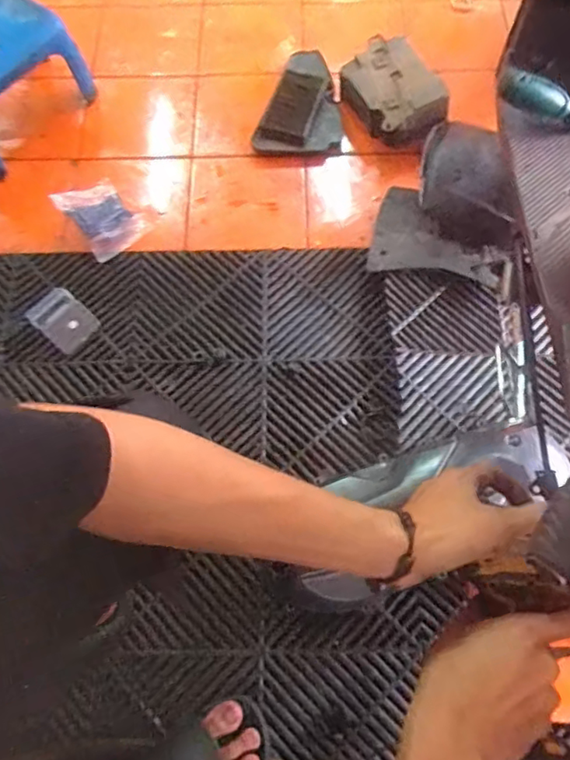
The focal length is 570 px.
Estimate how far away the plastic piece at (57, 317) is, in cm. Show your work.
Opposite edges: (40, 299), (87, 342)
Real span ≈ 9.6 cm
Apparent span = √((87 − 40)² + (342 − 299)²) = 64 px
Depth = focal length × real span ÷ apparent span = 570 × 9.6 ÷ 64 = 85.5 cm
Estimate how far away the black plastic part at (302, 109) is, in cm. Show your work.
Opposite edges: (297, 52), (297, 156)
Real span ≈ 18.7 cm
Apparent span = 156 − 52 = 104 px
Depth = focal length × real span ÷ apparent span = 570 × 18.7 ÷ 104 = 102.5 cm
